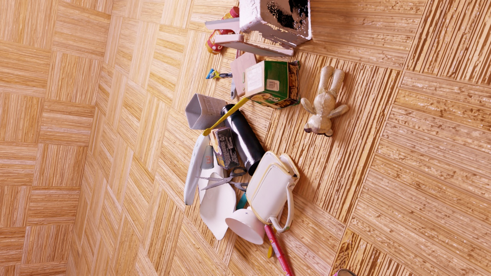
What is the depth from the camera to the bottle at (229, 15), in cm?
115.7
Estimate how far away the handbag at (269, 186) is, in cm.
86.5
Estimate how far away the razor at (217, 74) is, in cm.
118.0
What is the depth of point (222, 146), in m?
1.01
